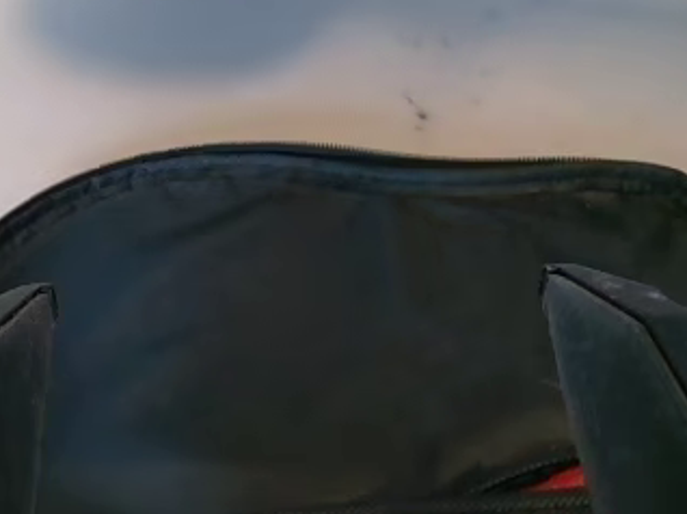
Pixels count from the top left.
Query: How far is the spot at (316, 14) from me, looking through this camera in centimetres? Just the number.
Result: 40.9
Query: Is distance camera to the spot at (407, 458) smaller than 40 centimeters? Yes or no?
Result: Yes.
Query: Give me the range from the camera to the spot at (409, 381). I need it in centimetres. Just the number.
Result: 26.4
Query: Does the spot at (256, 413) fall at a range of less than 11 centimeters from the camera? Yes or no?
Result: No.
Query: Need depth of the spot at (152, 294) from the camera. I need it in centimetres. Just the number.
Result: 29.2
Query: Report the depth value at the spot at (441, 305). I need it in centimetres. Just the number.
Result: 28.2
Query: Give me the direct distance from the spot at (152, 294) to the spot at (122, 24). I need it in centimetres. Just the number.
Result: 18.1
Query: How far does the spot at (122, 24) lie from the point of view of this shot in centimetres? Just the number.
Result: 41.3
